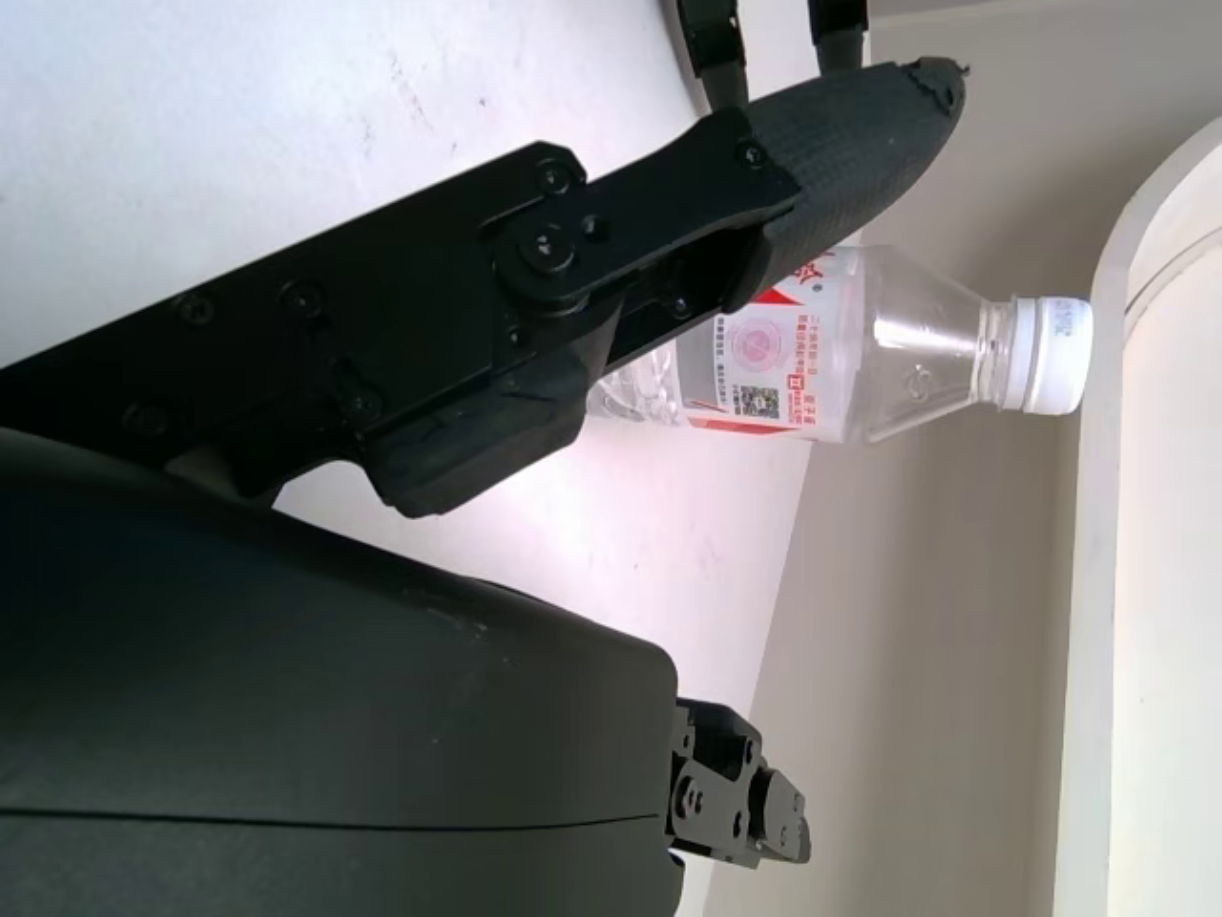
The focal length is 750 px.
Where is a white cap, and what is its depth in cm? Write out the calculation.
Location: (1054, 325)
Opposite edges: (1043, 414), (1056, 298)
Size in the image = sqrt((1056 - 1043)**2 + (414 - 298)**2) = 117 px
Real size ~ 3.0 cm
Distance from the camera = focal length * real size / size in the image = 750 * 3.0 / 117 = 19.2 cm
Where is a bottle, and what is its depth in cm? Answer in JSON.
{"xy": [867, 344], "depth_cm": 20.2}
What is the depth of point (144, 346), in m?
0.07
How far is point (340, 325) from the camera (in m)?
0.07
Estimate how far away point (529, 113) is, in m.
0.24
